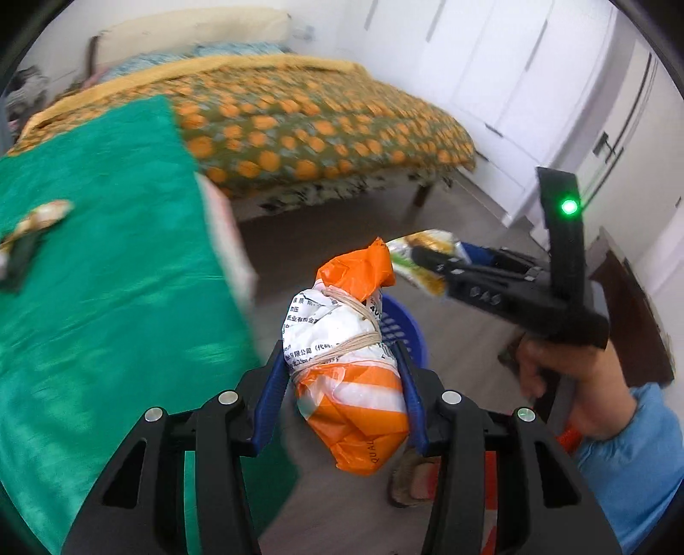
Query: How far into the scene is the spot at pixel (349, 319), counting from the camera?
Result: 4.2 inches.
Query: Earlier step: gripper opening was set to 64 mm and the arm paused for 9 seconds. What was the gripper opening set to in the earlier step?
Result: 64 mm
Query: Who's farther from the camera here, the wrapper at (404, 252) or the spot at pixel (414, 430)?
Result: The wrapper at (404, 252).
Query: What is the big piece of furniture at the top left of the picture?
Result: A bed
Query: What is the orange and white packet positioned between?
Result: It is between the two jaws of the gripper at the bottom of the picture.
Query: Checking: how far is the basket at (404, 324) from my camera right now?
Result: 19.6 inches.
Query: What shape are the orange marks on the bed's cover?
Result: They are roundish blobs, like dots or simple flowers.
